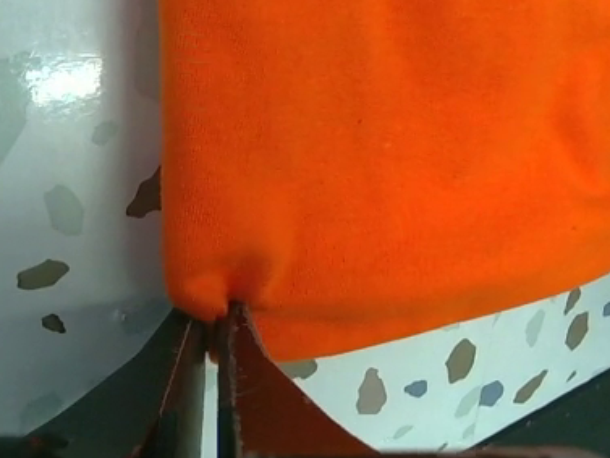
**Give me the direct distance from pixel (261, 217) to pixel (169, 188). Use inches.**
0.9 inches

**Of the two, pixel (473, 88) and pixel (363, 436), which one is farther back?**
Pixel (363, 436)

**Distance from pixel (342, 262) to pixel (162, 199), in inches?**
1.9 inches

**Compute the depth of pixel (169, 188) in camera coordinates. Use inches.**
5.0 inches

